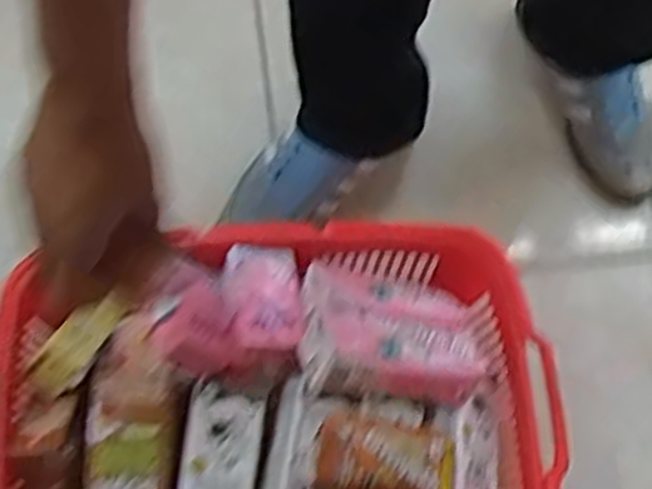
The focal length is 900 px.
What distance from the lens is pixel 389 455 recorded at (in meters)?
0.60

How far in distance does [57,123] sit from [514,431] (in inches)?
16.78

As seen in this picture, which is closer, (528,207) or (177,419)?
(177,419)

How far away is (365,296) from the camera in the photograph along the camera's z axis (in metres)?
0.66

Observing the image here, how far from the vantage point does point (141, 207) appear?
1.659 feet

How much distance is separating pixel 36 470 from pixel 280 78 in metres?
0.52

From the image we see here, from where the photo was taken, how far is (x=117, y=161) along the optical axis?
0.47m

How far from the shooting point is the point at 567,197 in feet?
3.12

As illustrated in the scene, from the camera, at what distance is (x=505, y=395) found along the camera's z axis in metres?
0.70

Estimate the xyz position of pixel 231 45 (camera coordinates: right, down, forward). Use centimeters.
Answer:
(-10.6, -22.2, 101.3)

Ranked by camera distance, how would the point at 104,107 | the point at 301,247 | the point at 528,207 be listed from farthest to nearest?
the point at 528,207, the point at 301,247, the point at 104,107

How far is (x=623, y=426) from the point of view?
2.939 ft

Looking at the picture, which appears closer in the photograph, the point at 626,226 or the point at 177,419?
the point at 177,419

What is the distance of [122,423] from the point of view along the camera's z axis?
0.64 metres

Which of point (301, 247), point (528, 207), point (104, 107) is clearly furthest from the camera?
point (528, 207)

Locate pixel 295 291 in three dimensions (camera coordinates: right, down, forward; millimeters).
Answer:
(-23, 35, 678)

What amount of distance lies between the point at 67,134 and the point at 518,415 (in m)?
0.40

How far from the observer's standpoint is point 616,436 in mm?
892

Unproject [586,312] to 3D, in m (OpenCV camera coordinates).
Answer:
(0.269, 0.071, 0.930)

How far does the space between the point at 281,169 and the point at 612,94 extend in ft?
1.13

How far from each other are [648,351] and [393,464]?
0.42 metres

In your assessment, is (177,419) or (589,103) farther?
(589,103)

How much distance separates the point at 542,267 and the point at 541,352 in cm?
26.9
